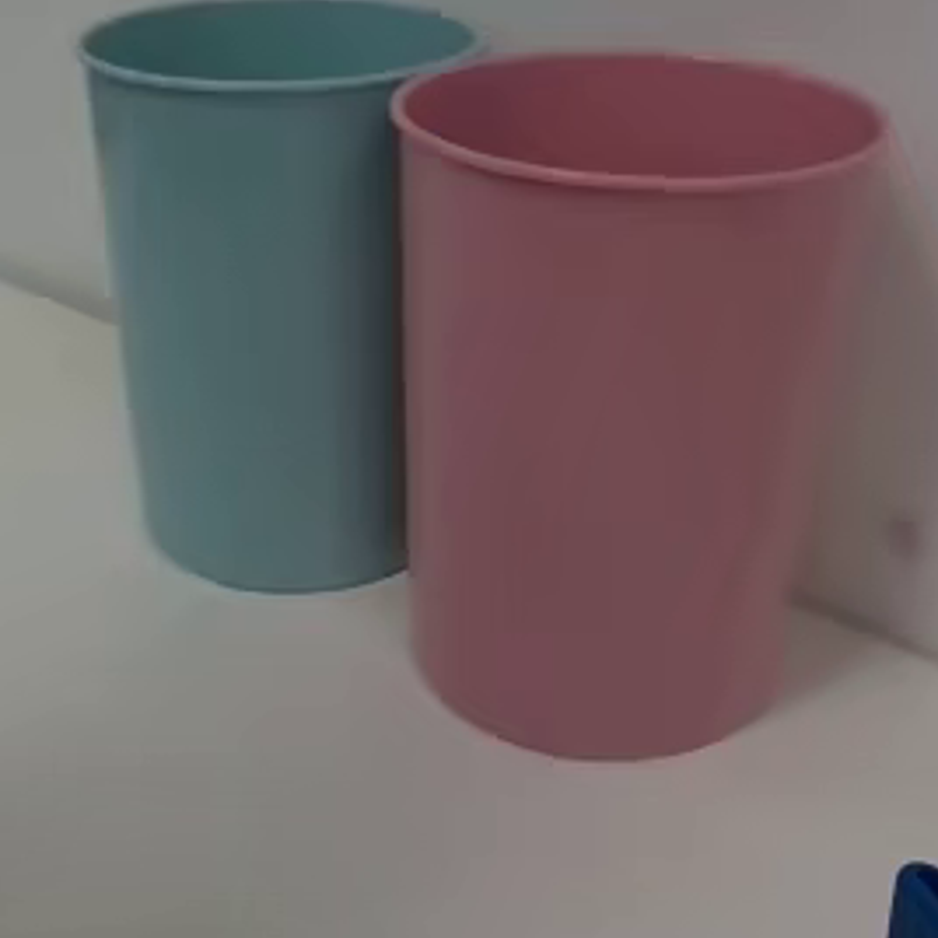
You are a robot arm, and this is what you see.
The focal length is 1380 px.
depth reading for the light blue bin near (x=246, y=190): 50.6 centimetres
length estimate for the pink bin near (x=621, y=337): 26.6 centimetres
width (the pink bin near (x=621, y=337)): 14.2 centimetres
